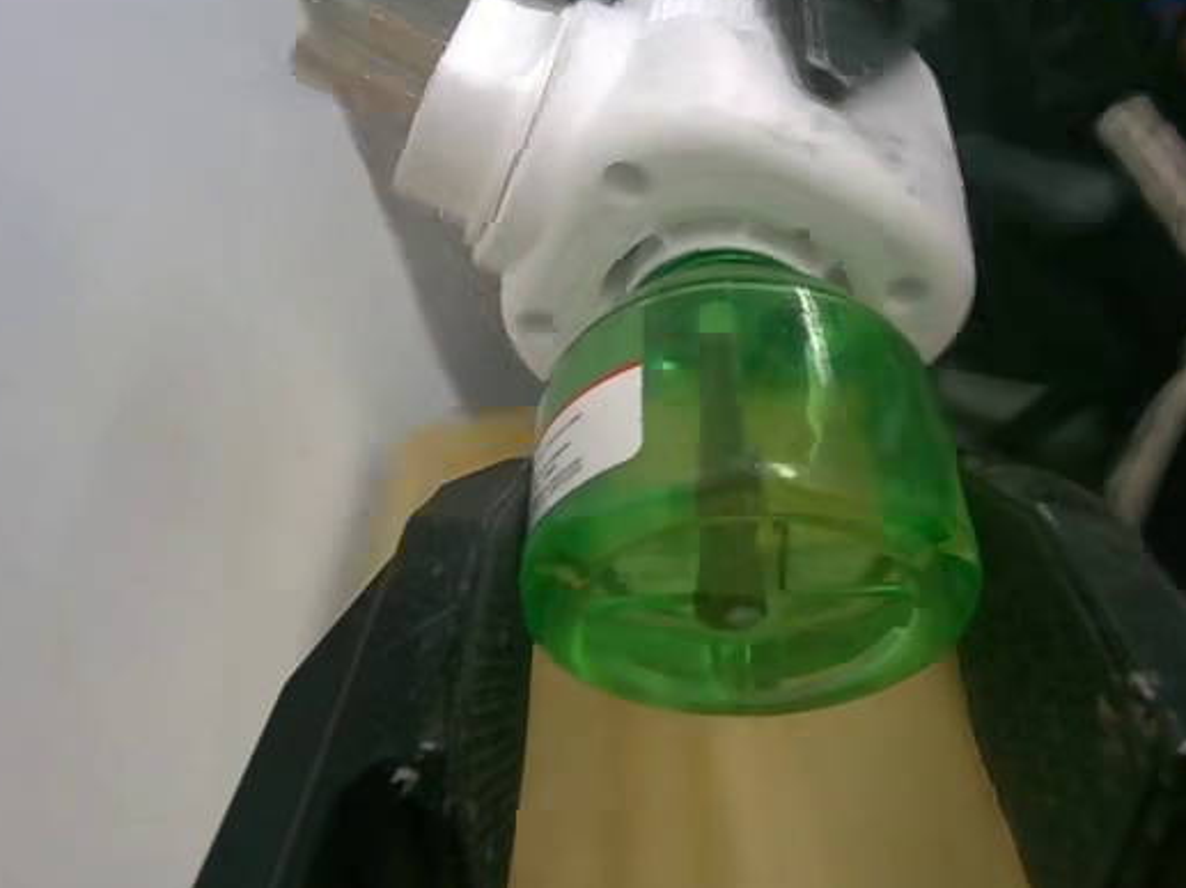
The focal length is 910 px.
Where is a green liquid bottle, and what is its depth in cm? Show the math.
Location: (751, 588)
Endpoints: (533, 483), (957, 483)
Apparent size = 957 - 533 = 424 px
Actual size: about 3.8 cm
Distance from the camera = focal length * actual size / apparent size = 910 * 3.8 / 424 = 8.2 cm
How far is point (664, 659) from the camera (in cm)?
8.8
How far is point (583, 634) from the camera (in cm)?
8.4
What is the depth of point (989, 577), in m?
0.080
